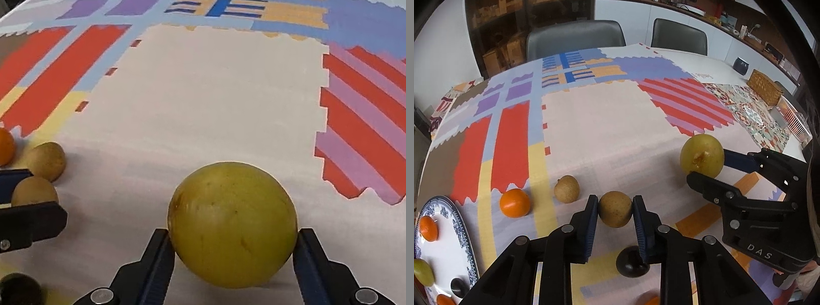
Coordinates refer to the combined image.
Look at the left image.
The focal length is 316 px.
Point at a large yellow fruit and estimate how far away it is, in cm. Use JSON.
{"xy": [231, 222], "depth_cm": 9.7}
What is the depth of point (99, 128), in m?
0.218
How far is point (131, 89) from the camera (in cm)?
24.6
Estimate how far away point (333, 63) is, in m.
0.263
